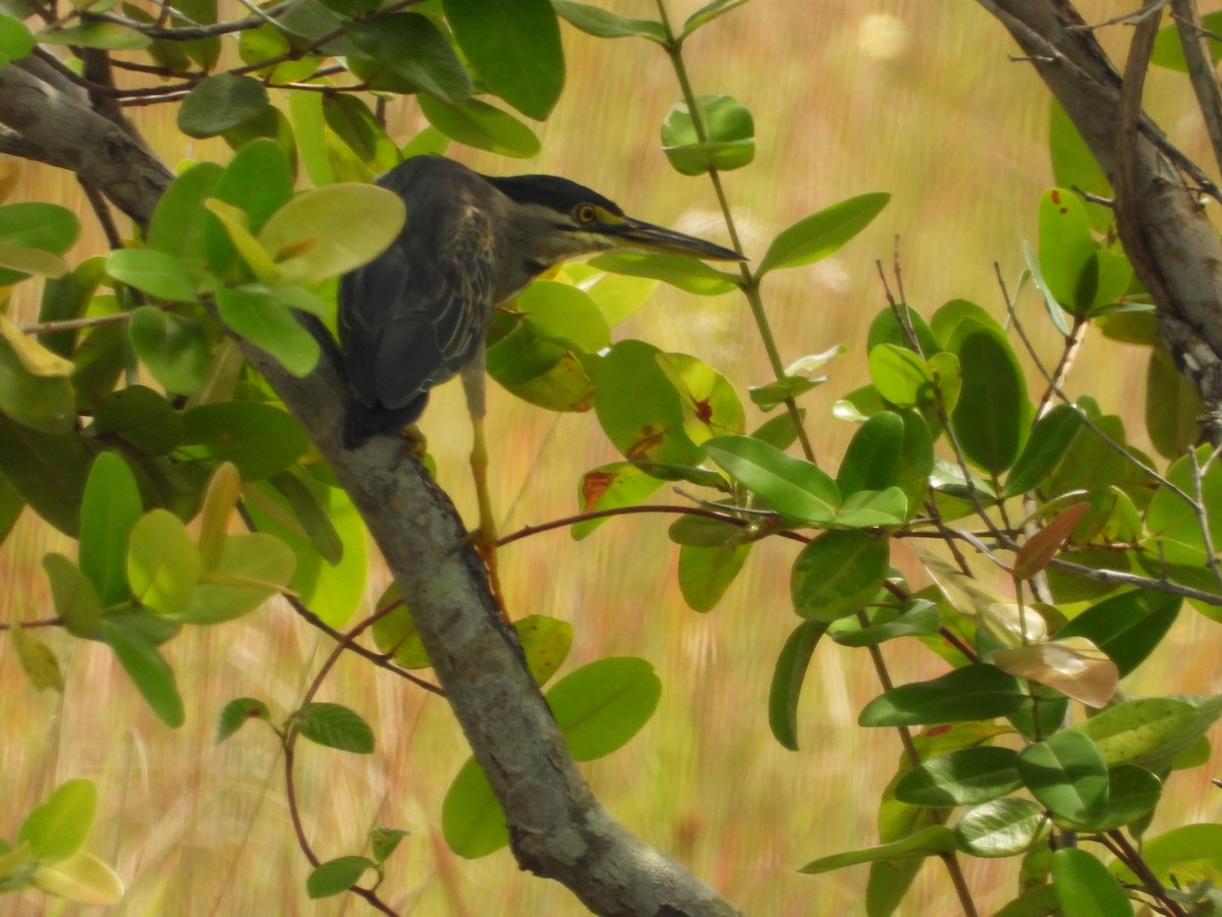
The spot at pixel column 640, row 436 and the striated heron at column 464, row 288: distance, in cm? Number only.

14.7

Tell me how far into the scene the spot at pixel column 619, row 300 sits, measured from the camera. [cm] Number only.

83.3

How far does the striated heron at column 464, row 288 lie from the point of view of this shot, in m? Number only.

0.837

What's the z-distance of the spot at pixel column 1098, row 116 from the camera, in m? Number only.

0.712

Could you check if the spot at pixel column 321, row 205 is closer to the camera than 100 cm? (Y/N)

Y

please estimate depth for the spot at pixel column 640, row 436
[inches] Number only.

29.0

